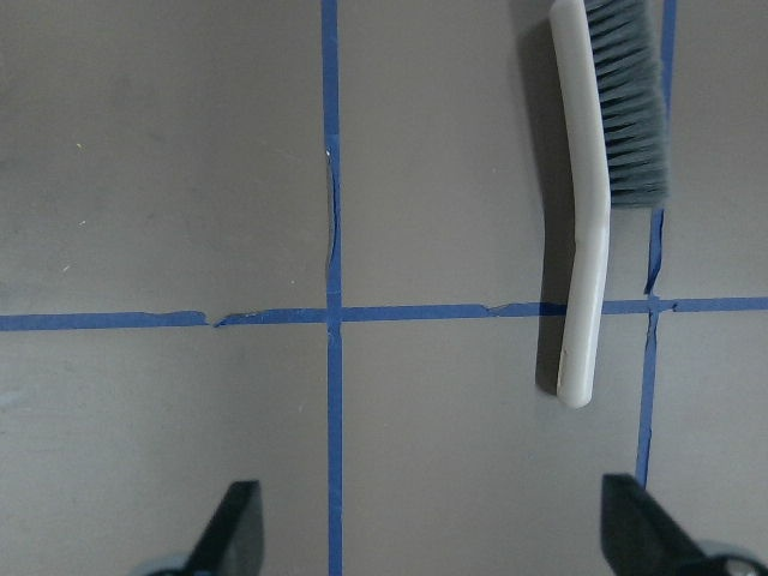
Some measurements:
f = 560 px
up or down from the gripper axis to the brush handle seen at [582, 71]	up
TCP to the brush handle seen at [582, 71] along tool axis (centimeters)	23
